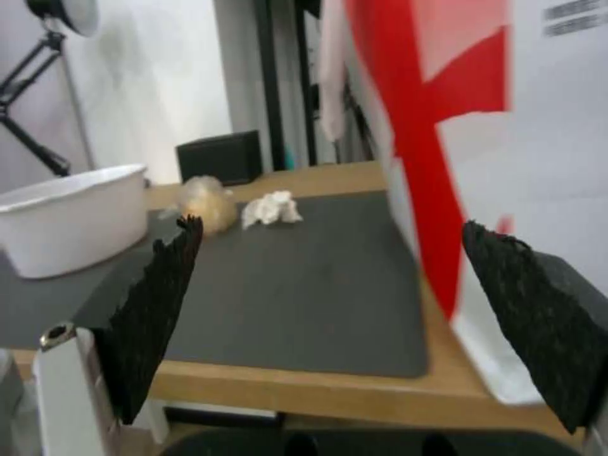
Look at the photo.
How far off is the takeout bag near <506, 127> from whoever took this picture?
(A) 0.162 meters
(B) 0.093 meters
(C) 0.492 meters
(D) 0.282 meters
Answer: A
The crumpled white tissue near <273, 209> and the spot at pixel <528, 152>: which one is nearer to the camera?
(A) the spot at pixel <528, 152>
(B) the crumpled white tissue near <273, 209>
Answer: A
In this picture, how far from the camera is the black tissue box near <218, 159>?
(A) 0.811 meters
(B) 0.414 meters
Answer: A
